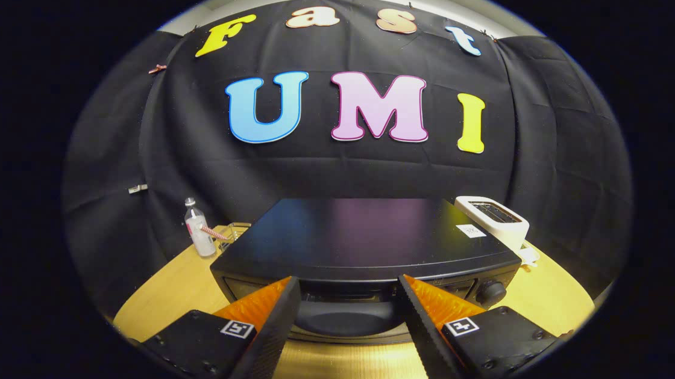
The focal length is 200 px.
The point at [358, 61] appears at a camera distance of twenty-four inches.
Along the camera's viewing axis, the point at [360, 242] is eight inches out.
Comparing how far the point at [387, 120] and the point at [422, 293] are from the camera, the farther is the point at [387, 120].
The photo places the point at [505, 264] at a depth of five inches.
